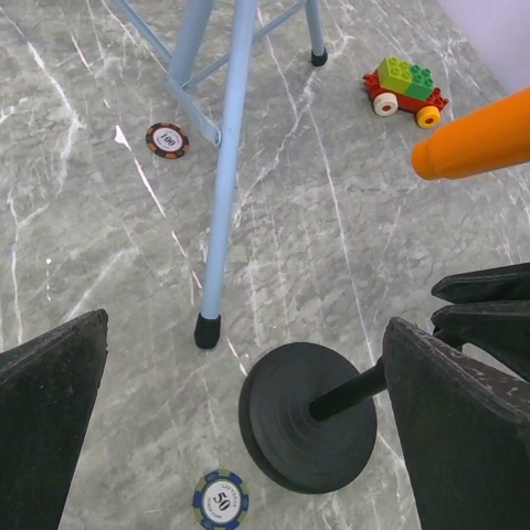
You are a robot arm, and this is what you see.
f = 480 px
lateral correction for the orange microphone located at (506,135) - Right: 11.0 centimeters
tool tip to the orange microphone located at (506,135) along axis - 9.4 centimeters
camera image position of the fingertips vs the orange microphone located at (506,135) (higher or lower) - Lower
